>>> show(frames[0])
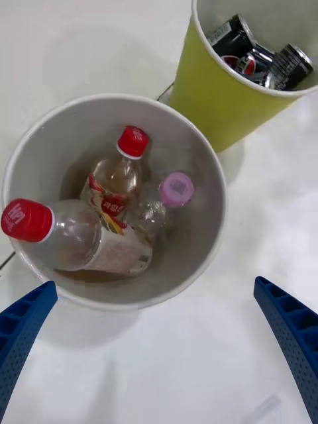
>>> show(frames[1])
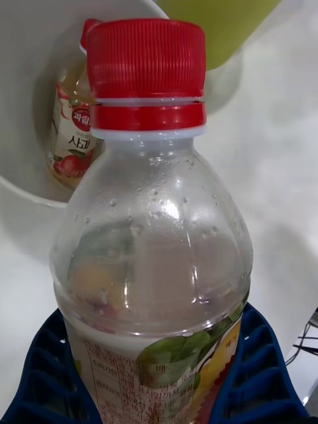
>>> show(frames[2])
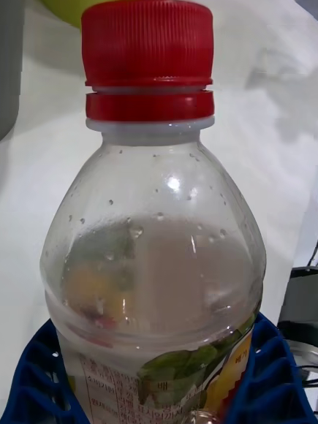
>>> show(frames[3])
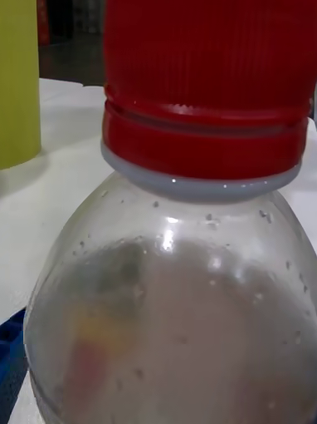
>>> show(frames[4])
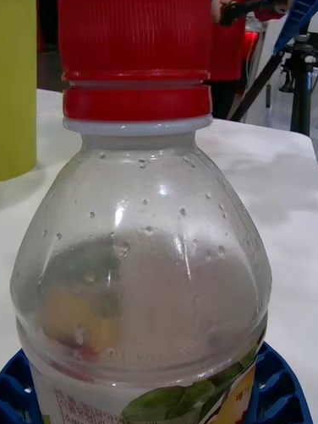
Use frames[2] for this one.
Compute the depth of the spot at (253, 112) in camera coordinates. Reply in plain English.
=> Looks like 0.528 metres.
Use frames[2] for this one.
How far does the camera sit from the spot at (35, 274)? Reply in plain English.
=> It's roughly 0.307 metres from the lens.
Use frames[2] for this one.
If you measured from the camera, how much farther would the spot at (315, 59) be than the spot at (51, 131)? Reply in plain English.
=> Looks like 0.308 metres.
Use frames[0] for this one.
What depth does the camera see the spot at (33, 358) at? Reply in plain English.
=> Approximately 0.395 metres.
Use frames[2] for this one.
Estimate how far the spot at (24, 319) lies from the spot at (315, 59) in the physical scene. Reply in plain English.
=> Roughly 0.794 metres.
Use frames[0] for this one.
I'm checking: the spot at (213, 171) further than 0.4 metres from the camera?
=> Nope
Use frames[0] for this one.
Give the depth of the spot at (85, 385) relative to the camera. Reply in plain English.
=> 0.402 metres, roughly.
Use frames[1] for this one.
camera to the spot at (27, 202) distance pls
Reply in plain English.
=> Roughly 0.422 metres from the viewpoint.
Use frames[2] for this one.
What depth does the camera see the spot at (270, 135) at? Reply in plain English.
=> Looks like 0.525 metres.
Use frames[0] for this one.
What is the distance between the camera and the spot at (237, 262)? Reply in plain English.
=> 0.492 metres.
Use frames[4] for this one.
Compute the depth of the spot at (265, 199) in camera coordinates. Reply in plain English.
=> The spot at (265, 199) sits about 0.486 metres away.
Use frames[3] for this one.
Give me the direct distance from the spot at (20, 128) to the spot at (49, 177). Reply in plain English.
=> About 0.079 metres apart.
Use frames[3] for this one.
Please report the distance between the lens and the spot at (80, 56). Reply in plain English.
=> Approximately 4.260 metres.
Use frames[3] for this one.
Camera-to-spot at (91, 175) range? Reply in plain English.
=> Roughly 0.449 metres.
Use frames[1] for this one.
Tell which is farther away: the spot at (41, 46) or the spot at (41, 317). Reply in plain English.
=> the spot at (41, 317)
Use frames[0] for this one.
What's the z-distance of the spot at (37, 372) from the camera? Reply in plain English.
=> Its depth is about 0.393 metres.
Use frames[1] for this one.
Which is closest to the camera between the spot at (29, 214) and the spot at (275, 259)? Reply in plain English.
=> The spot at (29, 214).
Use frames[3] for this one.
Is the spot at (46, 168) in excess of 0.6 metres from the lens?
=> Nope
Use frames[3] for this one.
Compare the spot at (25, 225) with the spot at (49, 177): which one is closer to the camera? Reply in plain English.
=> The nearer one is the spot at (25, 225).
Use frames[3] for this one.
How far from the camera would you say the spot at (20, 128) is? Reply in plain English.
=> Somewhere near 0.441 metres.
